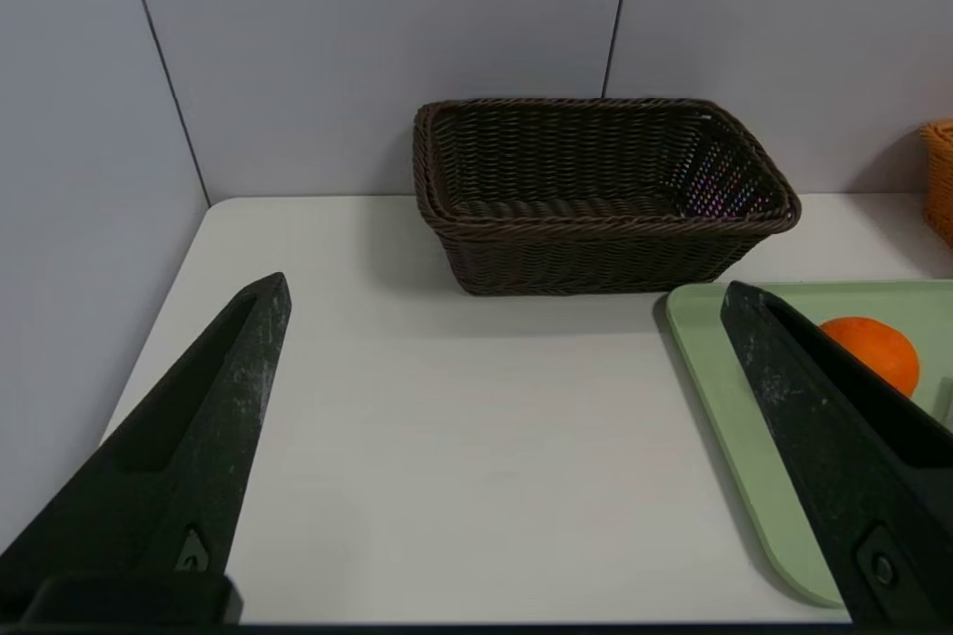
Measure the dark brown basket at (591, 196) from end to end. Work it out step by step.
True span ≈ 29.0 cm
Opposite edges: (417, 196), (795, 196)
Span in pixels = 795 - 417 = 378 px
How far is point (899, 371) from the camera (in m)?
0.366
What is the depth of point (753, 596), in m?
0.329
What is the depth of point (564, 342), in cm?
46.9
